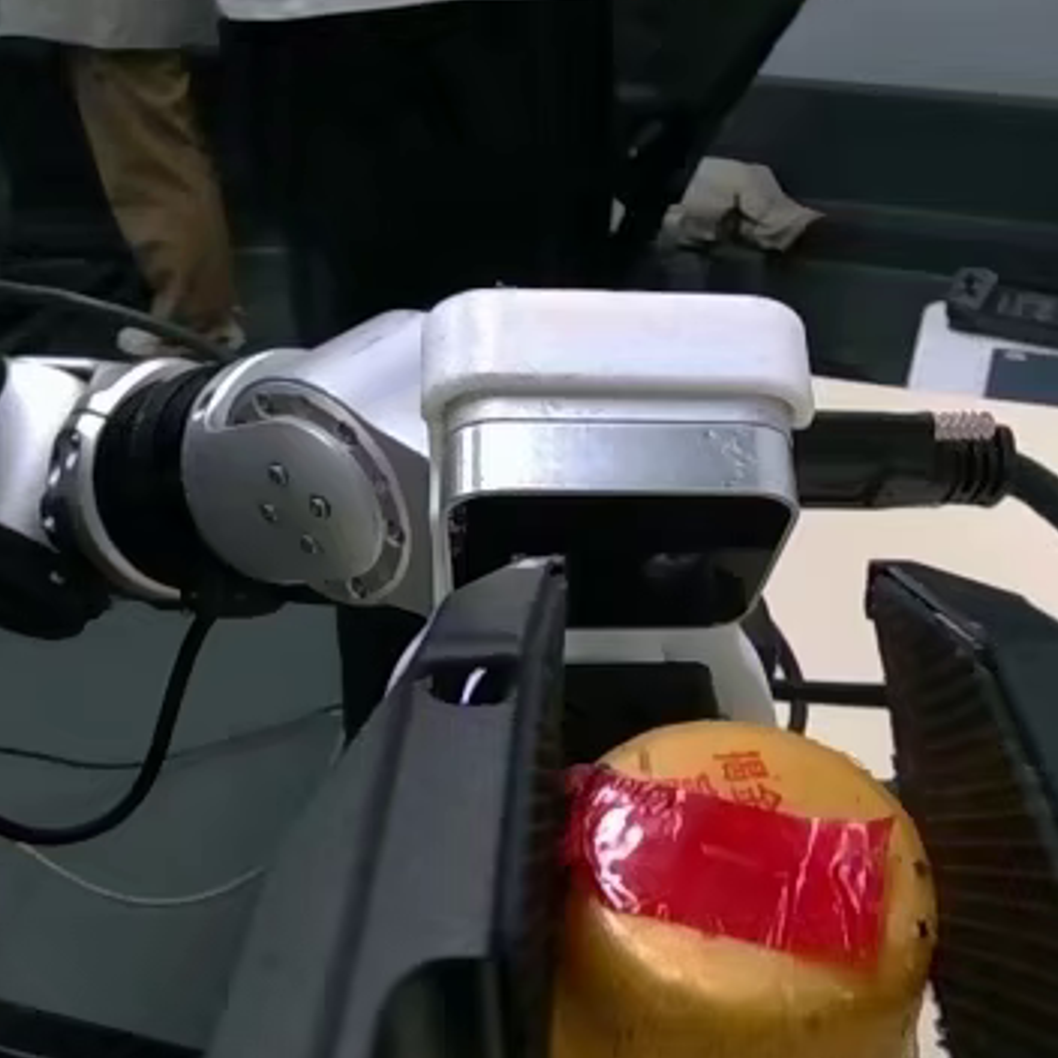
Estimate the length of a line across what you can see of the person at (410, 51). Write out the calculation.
True span ≈ 30.2 cm
Endpoints: (226, 51), (608, 51)
Span in the image = 608 - 226 = 382 px
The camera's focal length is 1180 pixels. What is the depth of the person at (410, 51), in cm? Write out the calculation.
Distance from the camera = focal length · true span / span in the image = 1180 · 30.2 / 382 = 93.3 cm
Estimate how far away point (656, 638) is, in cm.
15.1
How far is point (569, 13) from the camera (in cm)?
91.8
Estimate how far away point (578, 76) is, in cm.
93.6
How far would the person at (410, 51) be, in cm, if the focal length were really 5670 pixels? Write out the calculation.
Distance from the camera = focal length · true span / span in the image = 5670 · 30.2 / 382 = 448.3 cm
